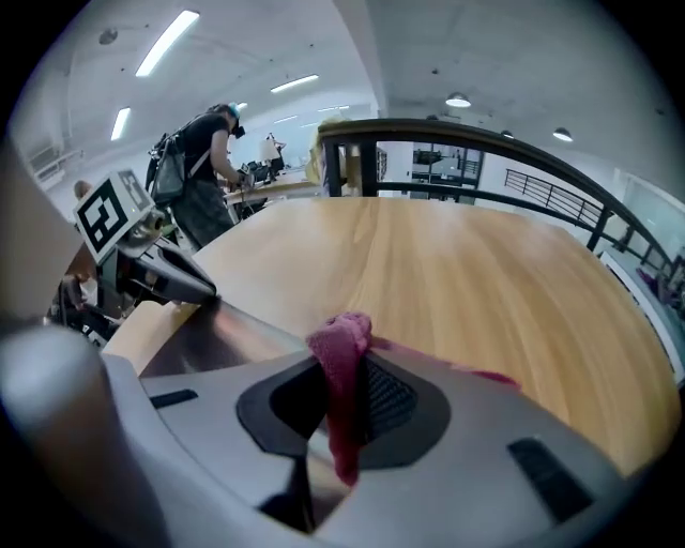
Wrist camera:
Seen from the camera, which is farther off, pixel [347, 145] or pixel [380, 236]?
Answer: pixel [347, 145]
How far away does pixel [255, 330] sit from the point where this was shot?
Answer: ~147 mm
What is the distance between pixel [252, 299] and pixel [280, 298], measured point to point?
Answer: ~40 mm
